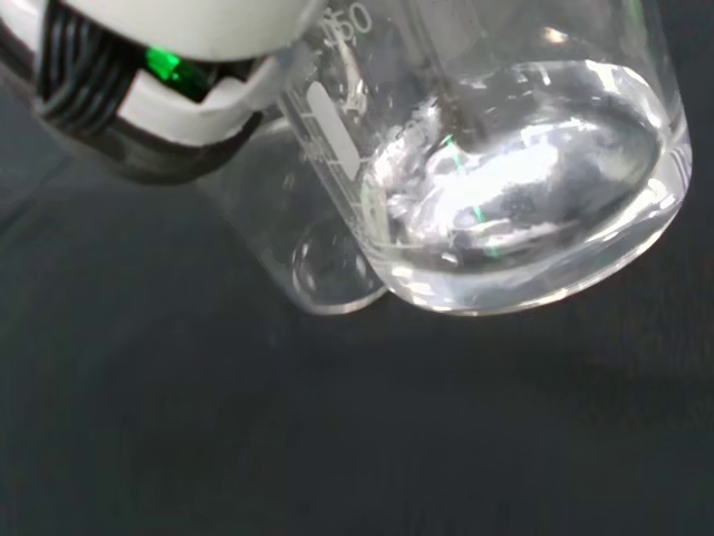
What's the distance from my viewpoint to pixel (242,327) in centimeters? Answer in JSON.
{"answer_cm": 30.5}
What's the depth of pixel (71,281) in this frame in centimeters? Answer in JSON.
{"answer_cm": 37.1}
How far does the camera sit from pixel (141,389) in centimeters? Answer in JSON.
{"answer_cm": 30.5}
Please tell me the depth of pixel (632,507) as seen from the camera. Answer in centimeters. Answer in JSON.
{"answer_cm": 20.3}
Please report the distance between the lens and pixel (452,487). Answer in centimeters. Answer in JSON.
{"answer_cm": 22.7}
